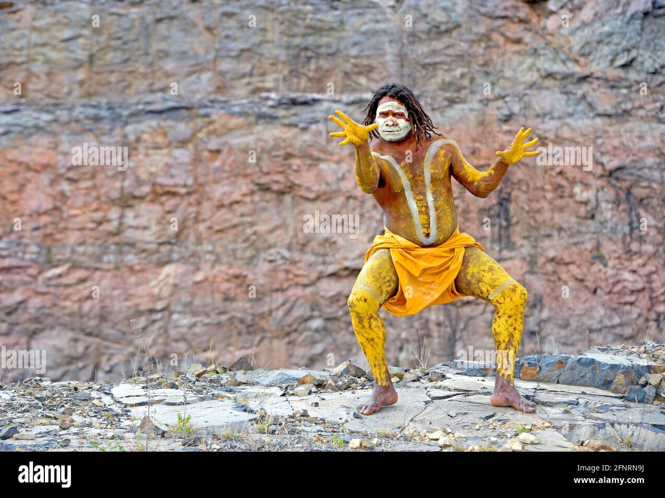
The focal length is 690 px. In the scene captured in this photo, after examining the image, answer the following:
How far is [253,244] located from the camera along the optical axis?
1156cm

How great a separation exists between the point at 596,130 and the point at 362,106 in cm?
394

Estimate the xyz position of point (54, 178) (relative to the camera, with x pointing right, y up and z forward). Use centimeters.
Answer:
(-465, 118, 1160)

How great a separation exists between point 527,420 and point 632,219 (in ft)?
27.5

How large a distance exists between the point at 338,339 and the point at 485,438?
7.28 m

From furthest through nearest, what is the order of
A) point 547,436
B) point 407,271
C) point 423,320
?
point 423,320, point 407,271, point 547,436

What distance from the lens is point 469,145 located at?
11.5 m

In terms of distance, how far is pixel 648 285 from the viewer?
11291mm

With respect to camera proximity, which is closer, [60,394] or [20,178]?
[60,394]

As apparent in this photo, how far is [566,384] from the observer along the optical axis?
5.23m

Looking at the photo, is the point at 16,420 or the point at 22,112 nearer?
the point at 16,420

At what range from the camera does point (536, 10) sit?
1249 cm

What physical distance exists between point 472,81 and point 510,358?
8.74m

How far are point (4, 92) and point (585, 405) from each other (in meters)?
11.5

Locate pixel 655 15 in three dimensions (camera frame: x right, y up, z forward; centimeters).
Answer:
(561, 406, 1205)

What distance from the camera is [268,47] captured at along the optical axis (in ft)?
41.2

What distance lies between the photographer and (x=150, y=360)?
421 inches

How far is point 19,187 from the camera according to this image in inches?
457

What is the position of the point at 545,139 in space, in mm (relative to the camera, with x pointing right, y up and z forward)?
(3548, 1831, 11569)

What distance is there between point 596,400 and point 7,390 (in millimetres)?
4593

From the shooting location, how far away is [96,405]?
202 inches

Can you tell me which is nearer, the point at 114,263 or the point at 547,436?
the point at 547,436

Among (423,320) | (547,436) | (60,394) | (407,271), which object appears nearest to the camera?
(547,436)
